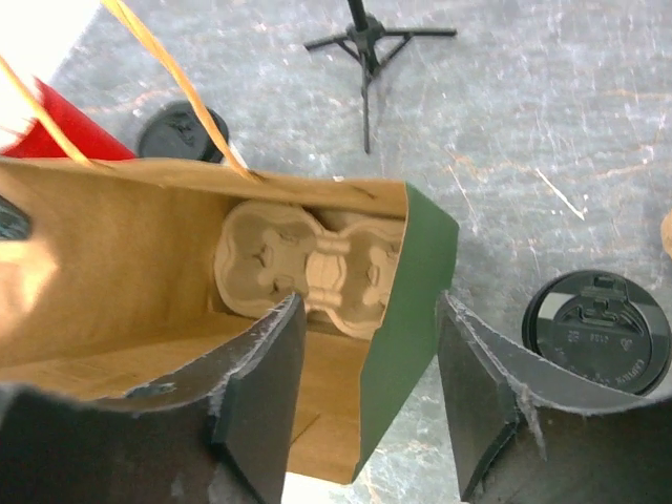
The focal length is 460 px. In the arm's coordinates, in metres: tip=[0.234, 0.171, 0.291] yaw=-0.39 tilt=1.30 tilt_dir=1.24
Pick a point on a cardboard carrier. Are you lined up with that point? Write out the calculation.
Cardboard carrier: at (84, 307)
Spot straight below the gripper: (439, 394)
Error right in the picture ≈ -0.192 m
Error up in the picture ≈ 0.033 m
Picture right, in the arm's axes = (cos(yaw), sin(yaw)) = (cos(-0.39), sin(-0.39)) = (0.925, -0.380)
Picture up, in the arm's axes = (-sin(yaw), cos(yaw)) = (0.380, 0.925)
Move = error right · picture right + error up · picture up = -0.192 · (0.925, -0.380) + 0.033 · (0.380, 0.925) = (-0.165, 0.103) m
Goal = tip + move = (0.234, 0.171) + (-0.165, 0.103) = (0.069, 0.274) m
Distance to move = √((-0.165)² + 0.103²) = 0.195 m
Lined up (within 0.02 m)? 0.195 ≥ 0.02, so no
